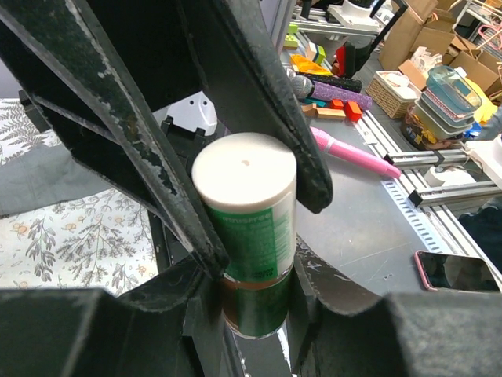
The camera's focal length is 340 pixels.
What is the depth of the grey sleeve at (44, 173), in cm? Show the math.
Physical size ~ 9.0 cm
Edge pixels: (38, 147), (51, 203)
Size in pixels = sqrt((51 - 38)**2 + (203 - 147)**2) = 57 px
Distance = focal length * physical size / size in pixels = 340 * 9.0 / 57 = 53.7 cm
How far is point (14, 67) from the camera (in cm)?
9.6
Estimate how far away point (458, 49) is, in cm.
300.9
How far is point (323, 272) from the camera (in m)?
0.09
